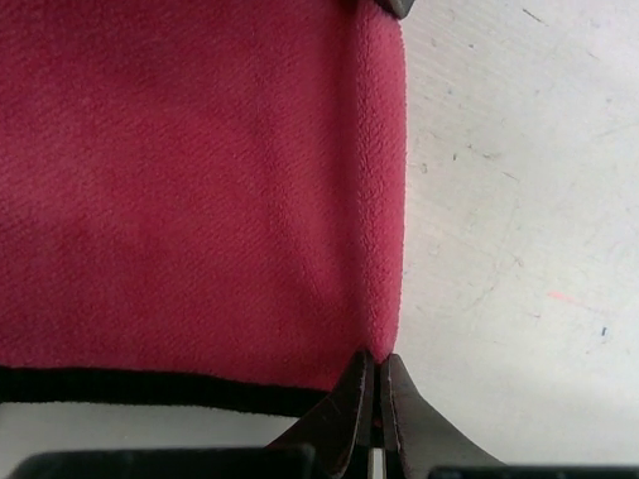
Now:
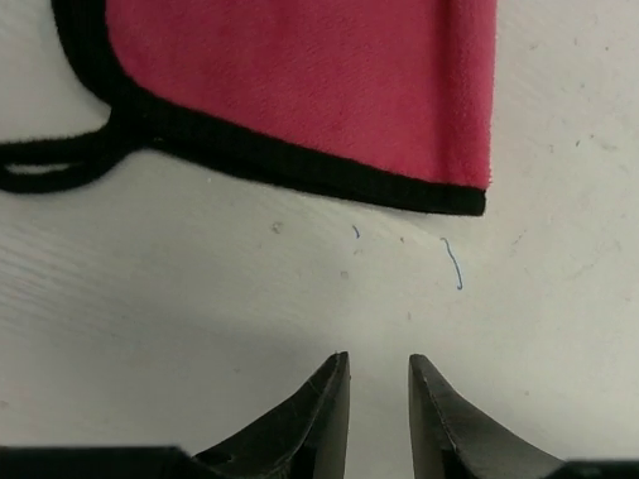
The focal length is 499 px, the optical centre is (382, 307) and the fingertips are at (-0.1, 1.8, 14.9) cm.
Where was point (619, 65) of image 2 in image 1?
[488, 62]
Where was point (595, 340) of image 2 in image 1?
[509, 366]
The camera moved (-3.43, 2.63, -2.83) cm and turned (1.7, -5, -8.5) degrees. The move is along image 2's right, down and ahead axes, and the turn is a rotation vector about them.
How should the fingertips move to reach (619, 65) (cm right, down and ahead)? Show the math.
Same point in image 1: (488, 62)
Lens distortion: small
With the camera's turn undone = (488, 62) rotated by (-1.7, 5, 8.5) degrees = (567, 96)
Parallax in x = 567 - 619 = -52 px
Pixels from centre = 567 - 382 = 185 px
Depth = (focal length · move right - pixels from centre · move ahead) / parallax = (499 · (-3.43) - 185 · (-2.83)) / (-52) = (-1711.57 - (-523.55)) / (-52) = -1188.02 / (-52) = 22.8 cm
Right of the camera ≈ 11.0 cm
Down from the camera ≈ -11.3 cm
From the fingertips = (right, down, depth) - fingertips = (11.0, -11.3, 22.8) - (-0.1, 1.8, 14.9) = (11.1, -13.1, 7.9) cm
Would closing now pinch that exact spot? no
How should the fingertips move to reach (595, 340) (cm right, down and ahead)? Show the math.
Same point in image 1: (509, 366)
Lens distortion: small
With the camera's turn undone = (509, 366) rotated by (-1.7, 5, 8.5) degrees = (545, 405)
Parallax in y = 405 - 340 = 65 px
Pixels from centre = 405 - 307 = 98 px
Depth = (focal length · move down - pixels from centre · move ahead) / parallax = (499 · 2.63 - 98 · (-2.83)) / 65 = (1312.37 - (-277.34)) / 65 = 1589.71 / 65 = 24.5 cm
Right of the camera = (x - centre x) · depth / focal length = (595 - 382) · 24.5 / 499 = 10.5 cm
Down from the camera = (y - centre y) · depth / focal length = (340 - 307) · 24.5 / 499 = 1.6 cm
From the fingertips = (right, down, depth) - fingertips = (10.5, 1.6, 24.5) - (-0.1, 1.8, 14.9) = (10.6, -0.2, 9.6) cm
Would closing now pinch that exact spot? no
